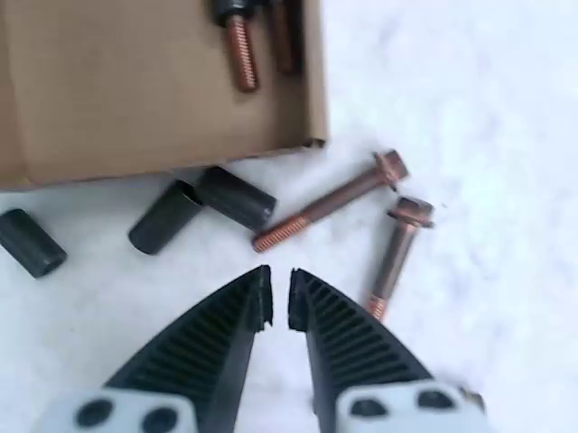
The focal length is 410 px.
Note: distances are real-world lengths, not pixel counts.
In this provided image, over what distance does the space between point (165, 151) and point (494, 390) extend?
184mm

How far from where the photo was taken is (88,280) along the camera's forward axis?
20.6 centimetres

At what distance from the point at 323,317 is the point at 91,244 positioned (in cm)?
14.8

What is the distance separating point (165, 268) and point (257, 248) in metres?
0.05

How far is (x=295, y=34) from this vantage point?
17.3 centimetres

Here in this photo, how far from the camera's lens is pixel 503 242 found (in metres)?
0.17

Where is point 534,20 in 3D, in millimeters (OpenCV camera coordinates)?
(96, -80, 164)

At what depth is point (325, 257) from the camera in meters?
0.19

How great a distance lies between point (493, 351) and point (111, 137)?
0.20 m

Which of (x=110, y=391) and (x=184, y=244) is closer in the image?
(x=110, y=391)

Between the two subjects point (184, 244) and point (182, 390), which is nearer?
point (182, 390)

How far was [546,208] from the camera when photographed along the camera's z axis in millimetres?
170

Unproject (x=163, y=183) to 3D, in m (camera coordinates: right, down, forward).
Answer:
(-0.064, -0.016, 0.196)

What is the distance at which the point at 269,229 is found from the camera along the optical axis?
0.18 meters

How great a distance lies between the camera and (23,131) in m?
0.19

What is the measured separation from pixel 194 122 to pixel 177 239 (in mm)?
56

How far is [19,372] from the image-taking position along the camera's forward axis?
8.47 inches

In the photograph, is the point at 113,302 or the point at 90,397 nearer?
the point at 90,397

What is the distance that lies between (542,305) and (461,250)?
4.0 centimetres

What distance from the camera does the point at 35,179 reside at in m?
0.20

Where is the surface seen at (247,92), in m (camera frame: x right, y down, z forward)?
(-0.022, -0.056, 0.182)
